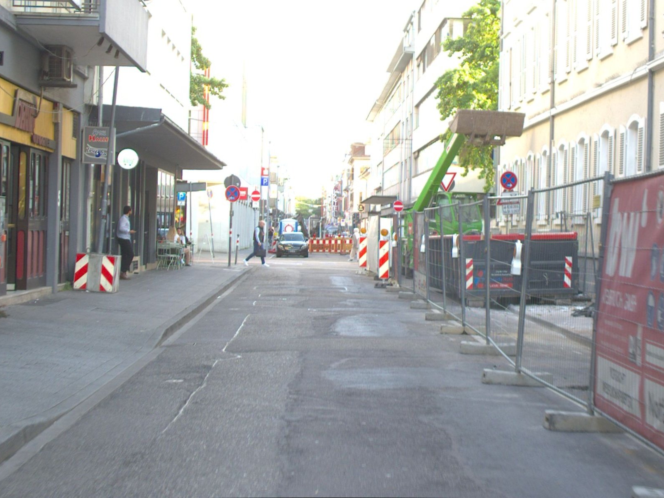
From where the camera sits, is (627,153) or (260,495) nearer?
(260,495)

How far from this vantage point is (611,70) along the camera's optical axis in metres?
34.3

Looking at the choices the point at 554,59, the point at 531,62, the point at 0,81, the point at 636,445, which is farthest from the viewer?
the point at 531,62

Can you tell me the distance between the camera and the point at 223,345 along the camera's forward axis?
1874 centimetres

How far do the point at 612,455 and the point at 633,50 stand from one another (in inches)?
921

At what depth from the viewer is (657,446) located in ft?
34.2

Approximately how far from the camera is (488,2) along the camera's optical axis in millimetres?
69426

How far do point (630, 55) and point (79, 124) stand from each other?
12639 mm

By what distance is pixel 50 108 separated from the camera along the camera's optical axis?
81.1ft

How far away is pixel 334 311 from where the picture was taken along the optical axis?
25426mm

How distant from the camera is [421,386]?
13894 millimetres

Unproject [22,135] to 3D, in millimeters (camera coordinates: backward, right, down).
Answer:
(-22819, -4972, -1814)

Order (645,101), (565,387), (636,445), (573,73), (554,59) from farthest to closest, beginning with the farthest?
(554,59), (573,73), (645,101), (565,387), (636,445)

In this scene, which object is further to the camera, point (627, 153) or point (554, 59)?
point (554, 59)

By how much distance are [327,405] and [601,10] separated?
2510 cm

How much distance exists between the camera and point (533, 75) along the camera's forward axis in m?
48.1

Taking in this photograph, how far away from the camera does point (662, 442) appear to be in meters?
8.98

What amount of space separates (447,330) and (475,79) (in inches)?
1913

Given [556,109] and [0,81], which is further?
[556,109]

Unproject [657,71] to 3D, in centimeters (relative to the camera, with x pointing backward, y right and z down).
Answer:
(-2936, 672, -363)

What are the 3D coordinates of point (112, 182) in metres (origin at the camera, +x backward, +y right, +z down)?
(-31.66, -4.89, -1.46)

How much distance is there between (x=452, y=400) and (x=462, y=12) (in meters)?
64.3

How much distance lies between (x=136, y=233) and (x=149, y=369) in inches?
765
